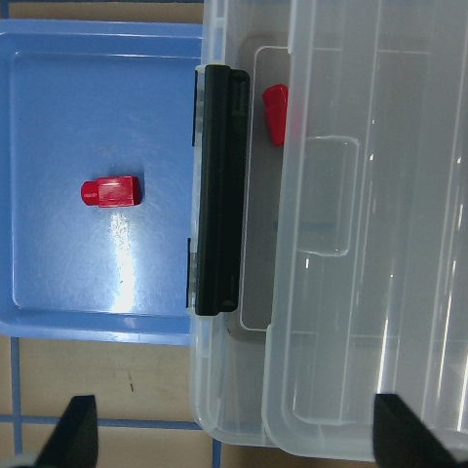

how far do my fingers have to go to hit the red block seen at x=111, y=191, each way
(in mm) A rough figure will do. left 108 / up 70 / forward 318
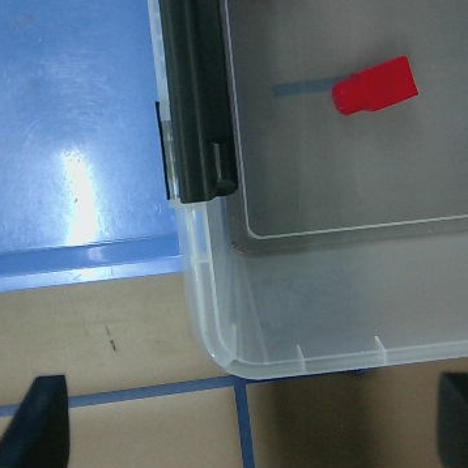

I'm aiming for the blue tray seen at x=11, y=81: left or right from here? left
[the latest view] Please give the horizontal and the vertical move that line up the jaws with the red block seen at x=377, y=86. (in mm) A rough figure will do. right 111 / up 82
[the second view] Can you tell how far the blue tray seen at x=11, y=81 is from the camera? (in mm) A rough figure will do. 478
